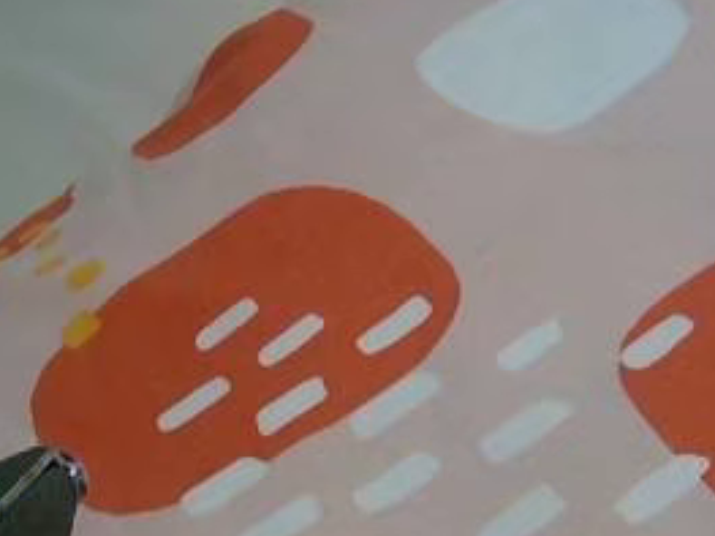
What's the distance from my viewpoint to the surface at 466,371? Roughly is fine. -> ~8 inches
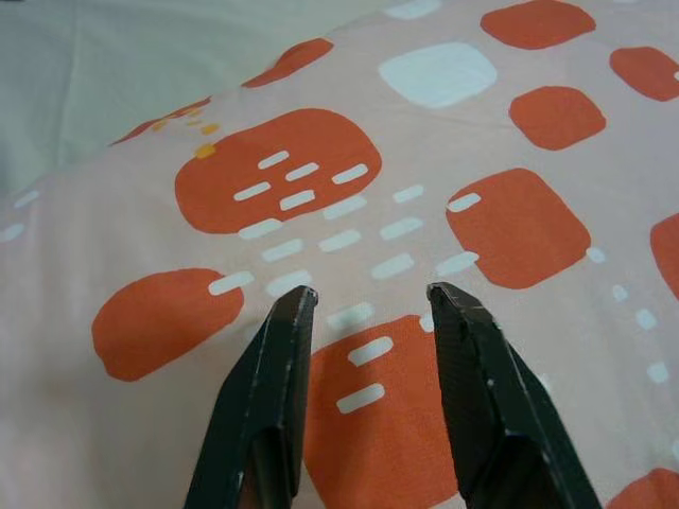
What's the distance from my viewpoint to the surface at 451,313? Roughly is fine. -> ~4 inches
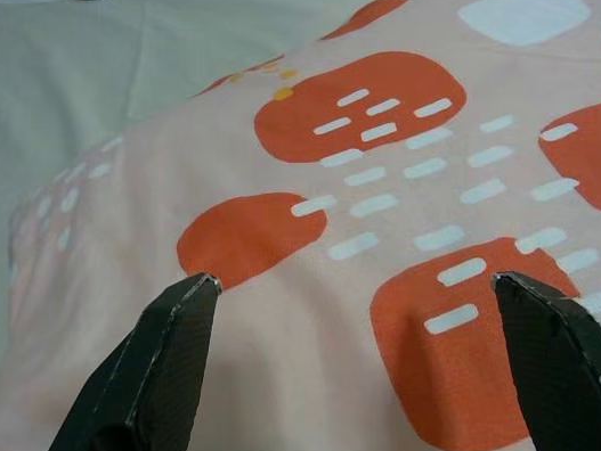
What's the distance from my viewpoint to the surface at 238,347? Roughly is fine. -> ~6 inches
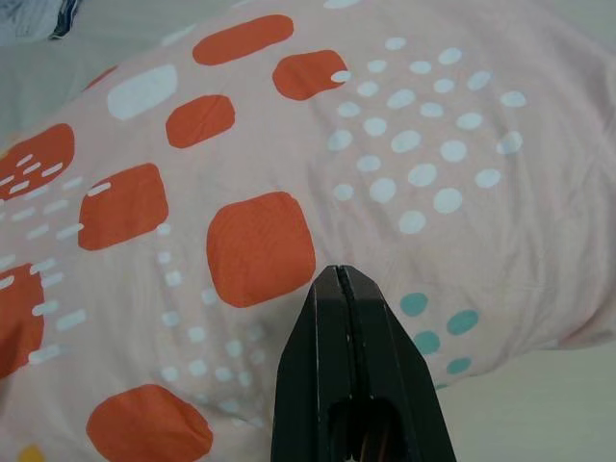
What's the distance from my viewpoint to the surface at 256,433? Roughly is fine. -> ~8 inches
